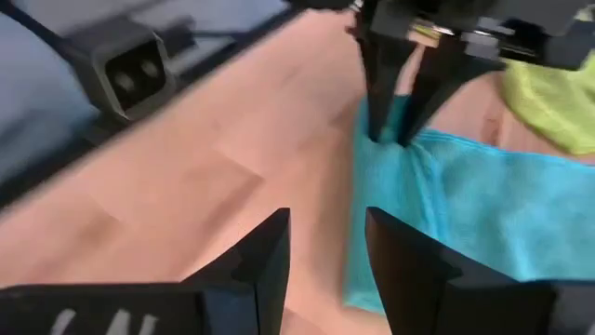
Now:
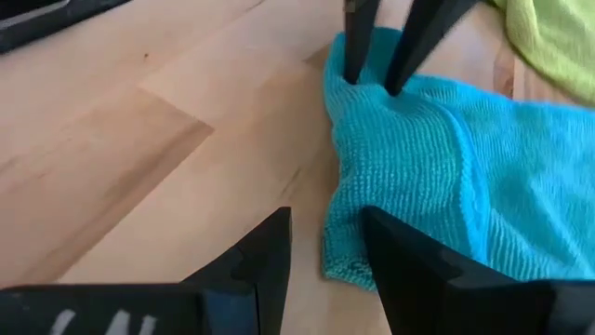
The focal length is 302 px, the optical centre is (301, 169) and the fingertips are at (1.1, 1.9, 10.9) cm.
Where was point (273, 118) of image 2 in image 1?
[308, 170]
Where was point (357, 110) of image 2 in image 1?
[372, 160]
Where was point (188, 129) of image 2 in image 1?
[247, 181]
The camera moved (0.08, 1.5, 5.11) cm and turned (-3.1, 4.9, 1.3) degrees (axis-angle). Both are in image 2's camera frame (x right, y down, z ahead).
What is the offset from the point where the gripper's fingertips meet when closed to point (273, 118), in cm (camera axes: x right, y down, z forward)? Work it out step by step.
Same point in image 1: (308, 170)
Lens distortion: small
With the camera's turn undone = (308, 170) rotated by (3.1, -4.9, -1.3) degrees = (282, 154)
Shift in y = 154 − 118 = 36 px
Pixels from centre = 154 − 169 = -15 px
Depth = (focal length × move down − pixels from centre × move ahead) ÷ shift = (302 × 1.5 − (-15) × 5.11) ÷ 36 = (453 − (-76.65)) ÷ 36 = 529.65 ÷ 36 = 14.7 cm
Right of the camera = (x − centre x) × depth ÷ focal length = (273 − 301) × 14.7 ÷ 302 = -1.4 cm
Down from the camera = (y − centre y) × depth ÷ focal length = (118 − 169) × 14.7 ÷ 302 = -2.5 cm
Offset = (right, down, depth) − fingertips = (-1.4, -2.5, 14.7) − (1.1, 1.9, 10.9) = (-2.5, -4.4, 3.8) cm
If I closed now, would that point be between the fingertips? no
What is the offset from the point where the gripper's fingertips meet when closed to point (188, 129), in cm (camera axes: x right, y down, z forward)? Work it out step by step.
Same point in image 1: (247, 181)
Lens distortion: small
With the camera's turn undone = (247, 181) rotated by (3.1, -4.9, -1.3) degrees = (220, 166)
Shift in y = 166 − 129 = 37 px
Pixels from centre = 166 − 169 = -3 px
Depth = (focal length × move down − pixels from centre × move ahead) ÷ shift = (302 × 1.5 − (-3) × 5.11) ÷ 37 = (453 − (-15.33)) ÷ 37 = 468.33 ÷ 37 = 12.7 cm
Right of the camera = (x − centre x) × depth ÷ focal length = (188 − 301) × 12.7 ÷ 302 = -4.8 cm
Down from the camera = (y − centre y) × depth ÷ focal length = (129 − 169) × 12.7 ÷ 302 = -1.7 cm
Offset = (right, down, depth) − fingertips = (-4.8, -1.7, 12.7) − (1.1, 1.9, 10.9) = (-5.9, -3.6, 1.8) cm
If I closed now, would that point be between the fingertips? no
